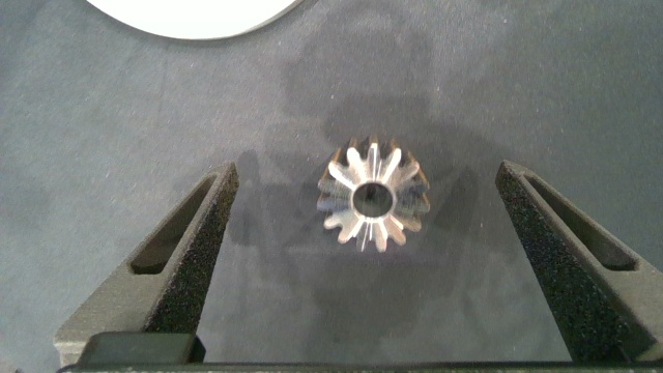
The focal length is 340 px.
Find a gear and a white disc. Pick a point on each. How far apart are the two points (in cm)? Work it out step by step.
Gear: pixel (374, 187), depth ≈ 12.7 cm
White disc: pixel (199, 20), depth ≈ 12.9 cm
Offset across the image ≈ 9.3 cm
Depth offset = 12.9 - 12.7 = 0.2 cm
Total distance = sqrt(offset across the image^2 + depth offset^2) = sqrt(9.3^2 + 0.2^2) = 9.3 cm
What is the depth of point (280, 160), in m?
0.150
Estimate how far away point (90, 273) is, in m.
0.181
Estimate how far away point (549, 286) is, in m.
0.093
